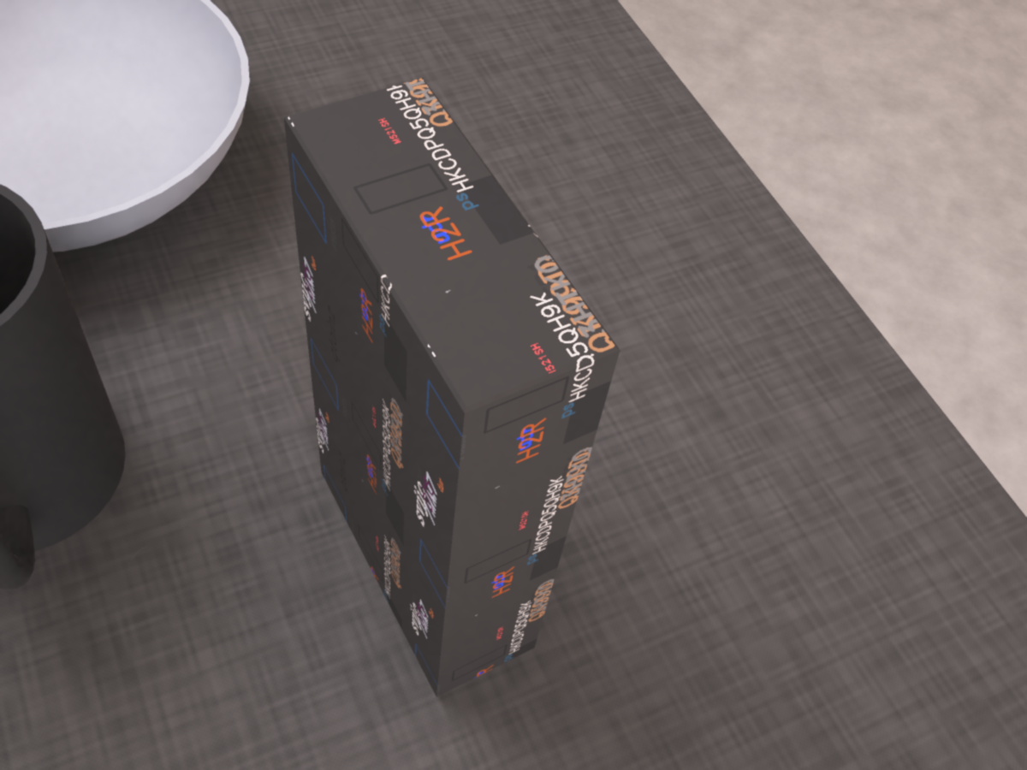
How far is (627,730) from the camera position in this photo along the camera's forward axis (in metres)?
0.351

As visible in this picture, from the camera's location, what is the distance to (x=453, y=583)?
0.281 metres

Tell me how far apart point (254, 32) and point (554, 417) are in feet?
1.216

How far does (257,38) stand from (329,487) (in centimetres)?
25.5

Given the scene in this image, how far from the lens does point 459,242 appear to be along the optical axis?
239mm

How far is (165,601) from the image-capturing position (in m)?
0.362

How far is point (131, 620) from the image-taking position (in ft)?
1.171

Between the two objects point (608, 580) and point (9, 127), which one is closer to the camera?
point (608, 580)

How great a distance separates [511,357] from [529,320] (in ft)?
0.035

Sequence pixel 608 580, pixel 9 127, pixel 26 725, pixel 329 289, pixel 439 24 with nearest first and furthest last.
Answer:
pixel 329 289 → pixel 26 725 → pixel 608 580 → pixel 9 127 → pixel 439 24

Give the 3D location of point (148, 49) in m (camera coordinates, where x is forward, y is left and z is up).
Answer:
(0.490, 0.165, 0.151)

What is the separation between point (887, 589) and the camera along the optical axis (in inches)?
15.30

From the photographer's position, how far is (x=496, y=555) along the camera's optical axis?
281 mm

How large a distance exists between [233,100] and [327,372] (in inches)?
7.47

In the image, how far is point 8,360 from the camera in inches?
11.68

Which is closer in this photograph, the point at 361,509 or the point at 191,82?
the point at 361,509

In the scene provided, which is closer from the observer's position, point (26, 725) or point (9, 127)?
point (26, 725)

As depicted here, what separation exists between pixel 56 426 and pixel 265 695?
0.350 ft

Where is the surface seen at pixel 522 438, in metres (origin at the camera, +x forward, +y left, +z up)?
(0.236, -0.002, -0.012)

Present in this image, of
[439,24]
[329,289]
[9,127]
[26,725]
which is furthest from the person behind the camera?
[439,24]

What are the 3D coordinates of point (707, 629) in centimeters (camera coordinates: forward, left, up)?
(37.4, -6.7, -8.4)

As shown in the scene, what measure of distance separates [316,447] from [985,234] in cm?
138.5

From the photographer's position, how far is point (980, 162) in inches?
64.23
